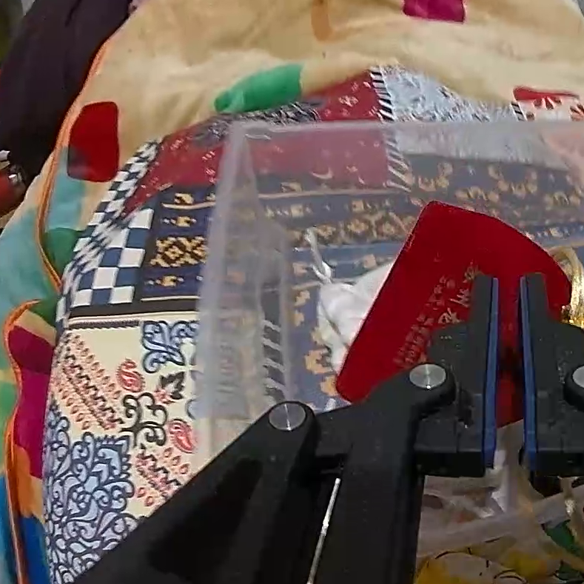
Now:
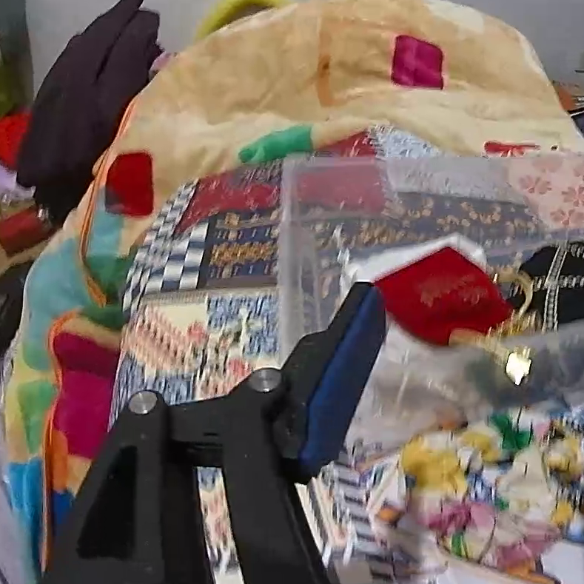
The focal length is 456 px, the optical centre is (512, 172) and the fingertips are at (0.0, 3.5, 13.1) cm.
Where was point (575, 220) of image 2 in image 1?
out of view
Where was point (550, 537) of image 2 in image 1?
out of view
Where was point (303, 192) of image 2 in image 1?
[275, 160]
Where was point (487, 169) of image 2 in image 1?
[517, 122]
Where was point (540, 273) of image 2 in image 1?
out of view
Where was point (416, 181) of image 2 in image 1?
[430, 140]
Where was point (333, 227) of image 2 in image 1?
[313, 213]
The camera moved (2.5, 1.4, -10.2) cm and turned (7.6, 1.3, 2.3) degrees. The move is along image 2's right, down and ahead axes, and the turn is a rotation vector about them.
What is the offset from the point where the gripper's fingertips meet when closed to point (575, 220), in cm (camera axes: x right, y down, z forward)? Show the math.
Same point in image 1: out of view, so can't triangulate
Estimated depth ≈ 37.9 cm
Right of the camera = (x - centre x) * depth / focal length = (575 - 512) * 37.9 / 456 = 5.2 cm
Down from the camera = (y - centre y) * depth / focal length = (220 - 172) * 37.9 / 456 = 4.0 cm
Offset = (right, down, depth) - fingertips = (5.2, 4.0, 37.9) - (0.0, 3.5, 13.1) = (5.2, 0.5, 24.8) cm
Would the fingertips close on that exact spot? no
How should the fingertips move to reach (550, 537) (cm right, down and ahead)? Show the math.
Same point in image 1: out of view, so can't triangulate
Estimated depth ≈ 15.4 cm
Right of the camera ≈ 1.7 cm
Down from the camera ≈ 16.2 cm
Offset = (right, down, depth) - fingertips = (1.7, 16.2, 15.4) - (0.0, 3.5, 13.1) = (1.7, 12.7, 2.3) cm
Would the fingertips close on that exact spot? no
